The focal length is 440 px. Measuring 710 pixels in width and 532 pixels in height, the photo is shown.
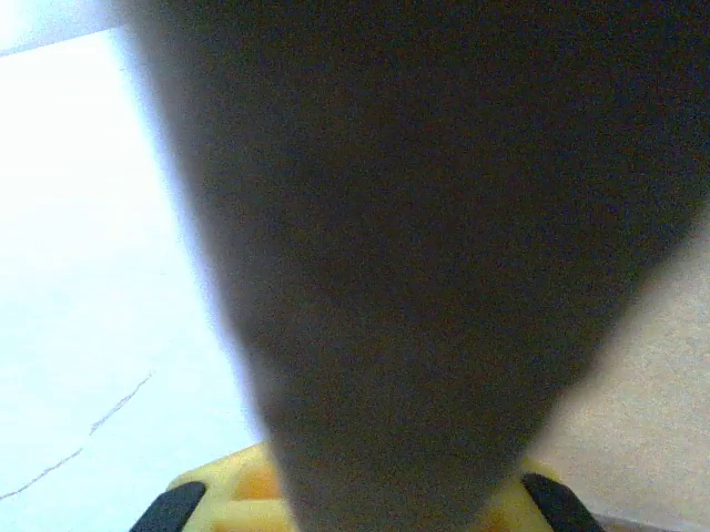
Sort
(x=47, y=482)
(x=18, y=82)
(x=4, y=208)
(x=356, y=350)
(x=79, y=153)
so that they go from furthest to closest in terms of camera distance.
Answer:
(x=18, y=82), (x=79, y=153), (x=4, y=208), (x=47, y=482), (x=356, y=350)

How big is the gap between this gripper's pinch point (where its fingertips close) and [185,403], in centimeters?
9.3

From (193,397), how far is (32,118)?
212 mm

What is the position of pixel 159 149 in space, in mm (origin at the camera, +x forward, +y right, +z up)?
(241, -109, 65)

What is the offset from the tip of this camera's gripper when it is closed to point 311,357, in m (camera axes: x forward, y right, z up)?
(0.024, -0.014, 0.010)

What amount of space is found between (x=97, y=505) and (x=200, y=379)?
4.9cm

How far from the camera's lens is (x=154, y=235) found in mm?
205

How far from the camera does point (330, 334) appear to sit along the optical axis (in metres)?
0.12

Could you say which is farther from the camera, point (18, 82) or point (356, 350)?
point (18, 82)

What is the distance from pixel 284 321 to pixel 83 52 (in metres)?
0.29

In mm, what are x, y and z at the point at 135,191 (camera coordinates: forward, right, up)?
(222, -113, 38)

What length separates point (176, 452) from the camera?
0.15 m

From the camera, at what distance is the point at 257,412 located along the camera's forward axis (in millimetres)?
158

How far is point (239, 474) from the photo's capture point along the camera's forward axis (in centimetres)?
6.4

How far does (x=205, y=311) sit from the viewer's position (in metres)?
0.18

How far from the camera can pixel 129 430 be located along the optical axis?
0.500 feet

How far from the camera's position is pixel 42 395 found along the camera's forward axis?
0.16m

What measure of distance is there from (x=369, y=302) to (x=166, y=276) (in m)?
0.12

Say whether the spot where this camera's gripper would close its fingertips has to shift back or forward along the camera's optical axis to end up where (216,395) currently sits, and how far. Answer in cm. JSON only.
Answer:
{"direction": "forward", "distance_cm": 6.8}

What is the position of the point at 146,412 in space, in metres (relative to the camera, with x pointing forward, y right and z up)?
(0.156, -0.075, -0.053)

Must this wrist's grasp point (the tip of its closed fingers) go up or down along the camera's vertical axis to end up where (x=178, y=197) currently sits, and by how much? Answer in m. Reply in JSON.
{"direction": "up", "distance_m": 0.069}

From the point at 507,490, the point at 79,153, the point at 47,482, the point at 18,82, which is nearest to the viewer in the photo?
the point at 507,490

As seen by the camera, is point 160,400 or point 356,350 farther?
point 160,400

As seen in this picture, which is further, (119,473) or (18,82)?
(18,82)

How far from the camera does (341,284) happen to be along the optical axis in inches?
4.67

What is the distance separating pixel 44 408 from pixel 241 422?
0.07 m

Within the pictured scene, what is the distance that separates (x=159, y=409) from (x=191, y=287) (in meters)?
0.05
